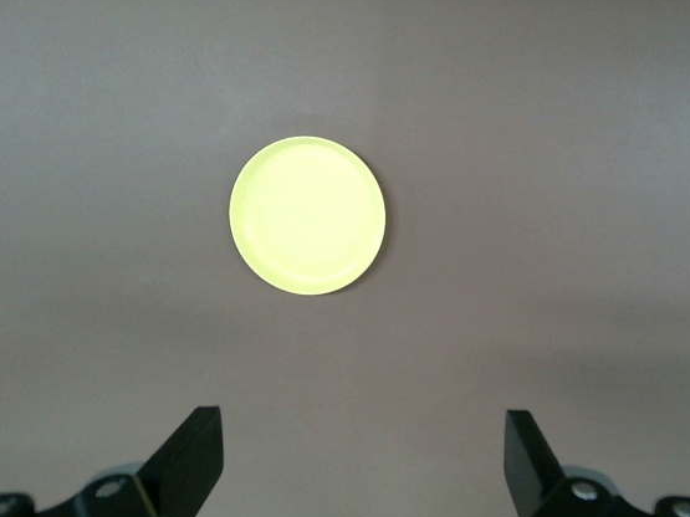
the yellow plate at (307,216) z-depth ... 57.4 cm
jaw alignment to the yellow plate ... Left: 9.6 cm; up: 4.7 cm
